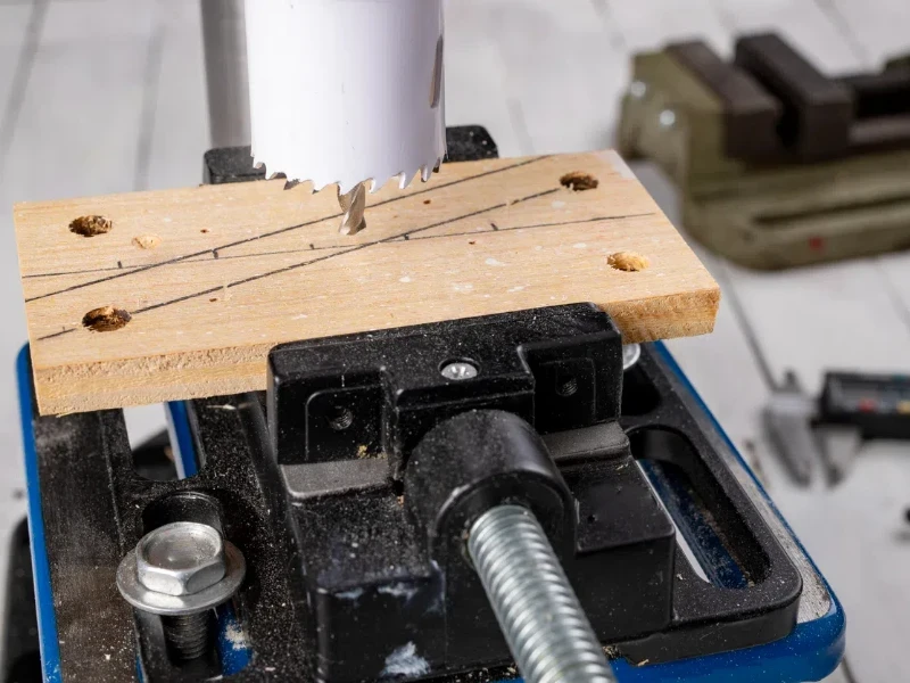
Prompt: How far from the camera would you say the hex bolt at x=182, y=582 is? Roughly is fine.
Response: 40 centimetres

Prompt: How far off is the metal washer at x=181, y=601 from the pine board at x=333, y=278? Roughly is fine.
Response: 7 centimetres

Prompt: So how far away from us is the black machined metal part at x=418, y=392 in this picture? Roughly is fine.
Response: 38 centimetres

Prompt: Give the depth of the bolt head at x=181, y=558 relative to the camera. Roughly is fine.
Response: 41 centimetres

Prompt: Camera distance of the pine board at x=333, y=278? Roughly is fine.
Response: 42 centimetres

